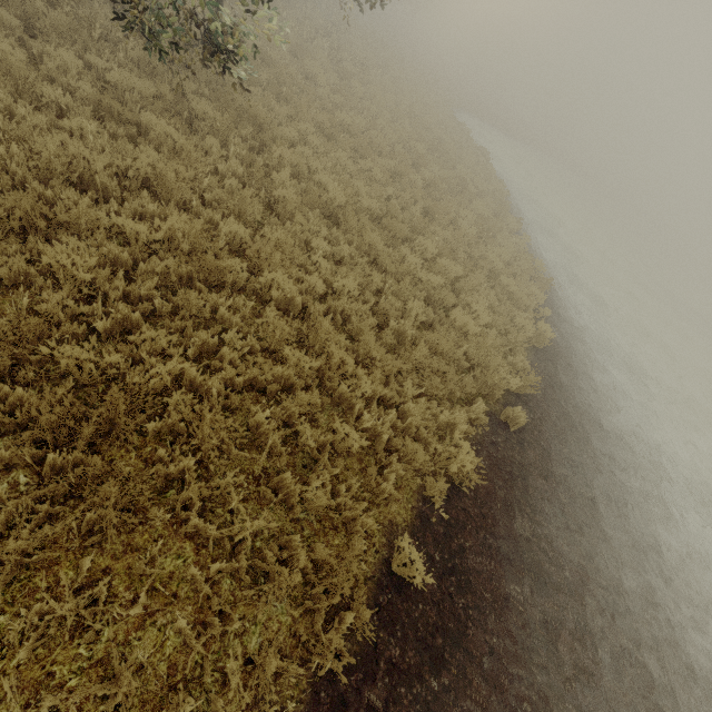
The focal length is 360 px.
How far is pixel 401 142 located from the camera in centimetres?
1397

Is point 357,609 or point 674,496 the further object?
point 674,496

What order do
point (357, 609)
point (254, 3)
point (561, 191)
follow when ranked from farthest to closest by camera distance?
1. point (561, 191)
2. point (254, 3)
3. point (357, 609)

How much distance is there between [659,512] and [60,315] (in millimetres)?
11977

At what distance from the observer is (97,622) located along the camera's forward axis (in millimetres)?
2717

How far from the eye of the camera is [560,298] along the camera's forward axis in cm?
1420

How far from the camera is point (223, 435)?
389 cm

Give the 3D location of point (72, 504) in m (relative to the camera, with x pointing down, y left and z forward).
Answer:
(1.33, 2.53, 3.18)

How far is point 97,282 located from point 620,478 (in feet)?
35.6

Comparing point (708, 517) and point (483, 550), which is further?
point (708, 517)

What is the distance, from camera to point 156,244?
4.95 meters

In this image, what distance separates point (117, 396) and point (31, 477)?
972 mm

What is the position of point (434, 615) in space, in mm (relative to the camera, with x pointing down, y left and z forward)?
(3095, -935, 4242)

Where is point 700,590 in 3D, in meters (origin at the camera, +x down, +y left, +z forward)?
(4.87, -7.16, 7.40)

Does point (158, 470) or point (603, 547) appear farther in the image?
point (603, 547)

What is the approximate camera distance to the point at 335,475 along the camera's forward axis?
15.2 ft

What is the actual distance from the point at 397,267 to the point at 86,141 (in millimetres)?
5786

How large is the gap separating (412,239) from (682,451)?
437 inches

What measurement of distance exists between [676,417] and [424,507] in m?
13.6

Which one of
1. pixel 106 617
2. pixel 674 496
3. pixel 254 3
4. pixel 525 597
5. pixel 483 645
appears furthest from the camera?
pixel 674 496

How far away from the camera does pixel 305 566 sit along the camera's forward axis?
144 inches

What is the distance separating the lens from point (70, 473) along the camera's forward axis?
310 cm

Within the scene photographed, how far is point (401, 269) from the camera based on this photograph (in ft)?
26.2
